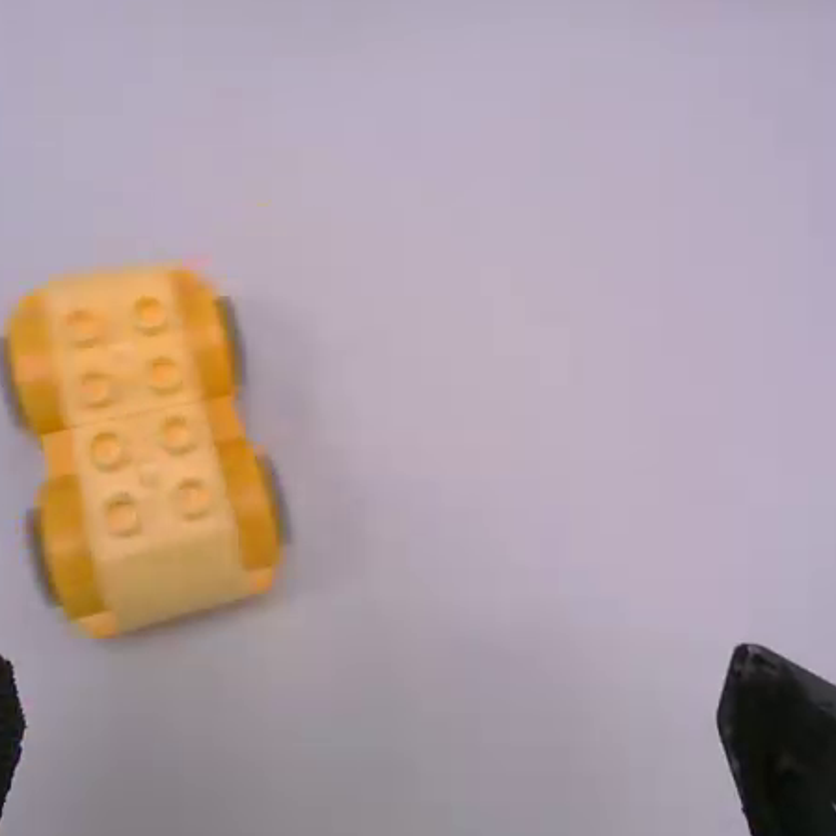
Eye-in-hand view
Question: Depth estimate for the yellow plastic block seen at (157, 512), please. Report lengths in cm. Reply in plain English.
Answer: The camera depth at the yellow plastic block seen at (157, 512) is 16.7 cm.

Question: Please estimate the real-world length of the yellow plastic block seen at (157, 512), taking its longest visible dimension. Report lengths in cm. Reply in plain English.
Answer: The estimate for the length of the yellow plastic block seen at (157, 512) is 8.6 cm.

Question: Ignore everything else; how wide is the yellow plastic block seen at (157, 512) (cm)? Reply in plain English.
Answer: The real-world width of the yellow plastic block seen at (157, 512) is close to 4.8 cm.

